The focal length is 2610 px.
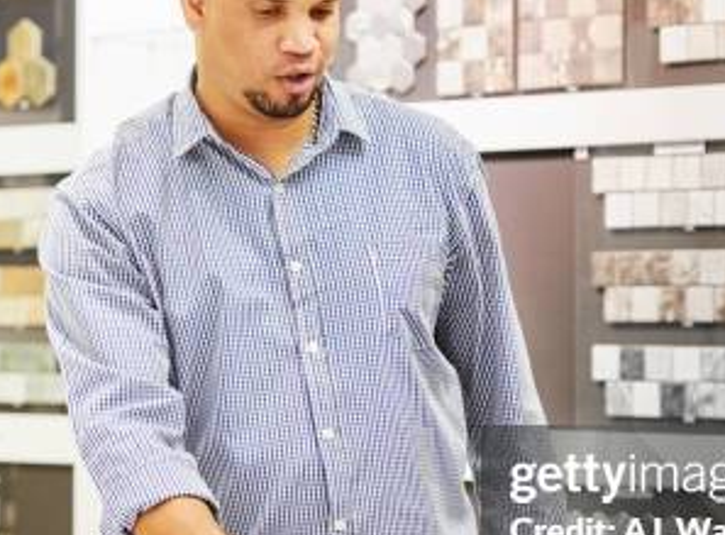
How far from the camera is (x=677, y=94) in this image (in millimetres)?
5523

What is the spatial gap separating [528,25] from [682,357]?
83cm

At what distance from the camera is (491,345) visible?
345 cm

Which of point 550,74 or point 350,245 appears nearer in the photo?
point 350,245

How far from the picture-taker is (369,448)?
329cm

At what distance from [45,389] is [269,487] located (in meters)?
3.58

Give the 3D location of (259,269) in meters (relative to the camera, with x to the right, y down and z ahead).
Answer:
(-0.13, 0.00, 3.31)

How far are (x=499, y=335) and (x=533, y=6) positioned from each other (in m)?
2.43

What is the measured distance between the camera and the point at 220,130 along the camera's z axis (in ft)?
11.2

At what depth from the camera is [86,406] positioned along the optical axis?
3130 millimetres

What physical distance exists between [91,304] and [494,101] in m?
2.71

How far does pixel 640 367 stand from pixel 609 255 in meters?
0.26

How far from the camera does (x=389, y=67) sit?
5.99 meters

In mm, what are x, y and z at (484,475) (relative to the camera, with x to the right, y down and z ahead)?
(165, 280, 3524)

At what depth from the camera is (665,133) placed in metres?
5.54

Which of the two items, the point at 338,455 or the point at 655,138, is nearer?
the point at 338,455

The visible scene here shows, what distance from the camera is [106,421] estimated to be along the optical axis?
10.1 feet

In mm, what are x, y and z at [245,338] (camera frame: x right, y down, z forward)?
(-147, 89, 3268)

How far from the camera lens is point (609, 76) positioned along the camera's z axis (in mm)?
5637

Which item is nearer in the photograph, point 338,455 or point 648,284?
point 338,455

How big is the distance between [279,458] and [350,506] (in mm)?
107
